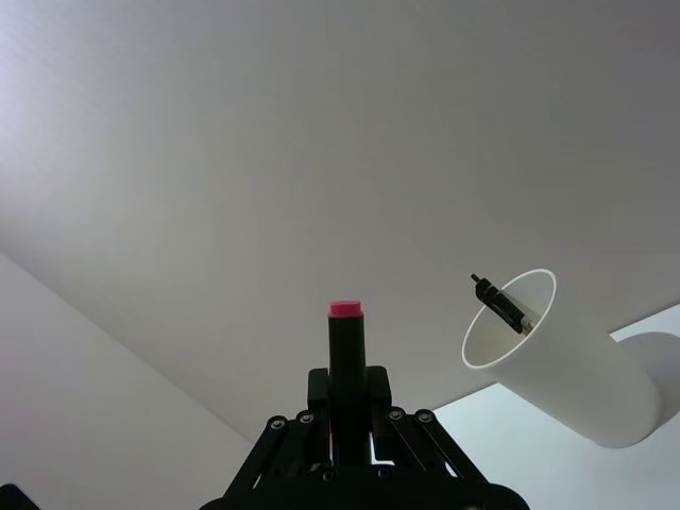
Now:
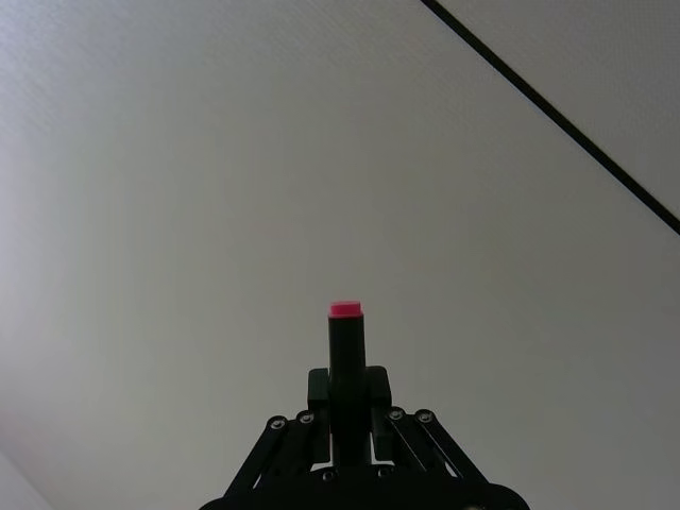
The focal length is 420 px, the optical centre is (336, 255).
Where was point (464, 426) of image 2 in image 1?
[500, 183]
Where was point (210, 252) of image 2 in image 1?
[265, 71]
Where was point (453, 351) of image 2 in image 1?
[488, 111]
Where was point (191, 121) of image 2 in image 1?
out of view
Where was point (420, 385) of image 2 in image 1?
[461, 153]
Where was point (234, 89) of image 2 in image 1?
out of view
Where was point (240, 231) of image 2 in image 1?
[291, 40]
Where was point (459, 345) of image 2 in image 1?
[493, 104]
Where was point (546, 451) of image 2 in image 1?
[570, 187]
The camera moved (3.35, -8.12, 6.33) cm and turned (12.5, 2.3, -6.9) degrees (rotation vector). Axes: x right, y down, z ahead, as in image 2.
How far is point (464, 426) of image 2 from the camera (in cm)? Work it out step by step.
Match in image 1: (500, 183)
Lens distortion: small
With the camera's turn undone = (500, 183) rotated by (-12.5, -2.3, 6.9) degrees = (481, 294)
Shift in y = 294 - 426 = -132 px
Pixels from centre = 294 - 255 = 39 px
Depth = (focal length · move down - pixels from centre · move ahead) / shift = (420 · (-8.12) - 39 · 6.33) / (-132) = (-3410.4 - 246.87) / (-132) = -3657.27 / (-132) = 27.7 cm
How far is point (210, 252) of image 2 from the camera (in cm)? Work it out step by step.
Match in image 1: (265, 71)
Lens distortion: small
With the camera's turn undone = (265, 71) rotated by (-12.5, -2.3, 6.9) degrees = (269, 164)
Shift in y = 164 - 252 = -88 px
Pixels from centre = 164 - 255 = -91 px
Depth = (focal length · move down - pixels from centre · move ahead) / shift = (420 · (-8.12) - (-91) · 6.33) / (-88) = (-3410.4 - (-576.03)) / (-88) = -2834.37 / (-88) = 32.2 cm
